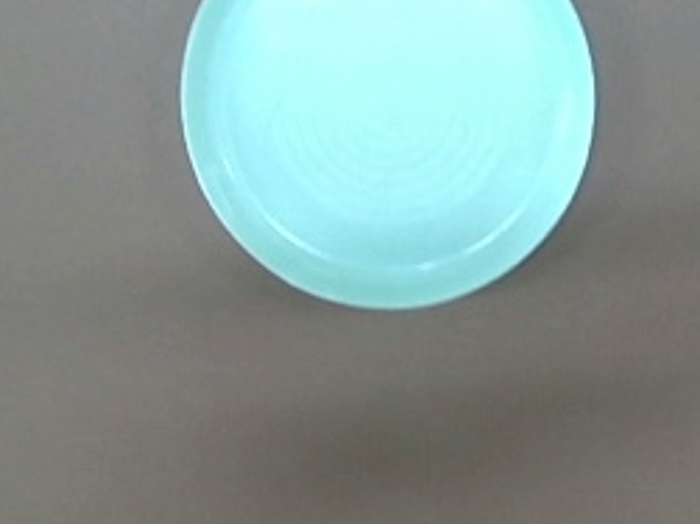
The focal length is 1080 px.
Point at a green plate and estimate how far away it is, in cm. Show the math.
Position in the image: (389, 82)
Edges: (182, 98), (592, 98)
Size in the image = 592 - 182 = 410 px
Actual size ≈ 18.4 cm
Depth = focal length · actual size / size in the image = 1080 · 18.4 / 410 = 48.5 cm
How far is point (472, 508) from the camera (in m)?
0.551
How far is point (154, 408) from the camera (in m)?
0.539
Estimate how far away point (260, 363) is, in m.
0.533
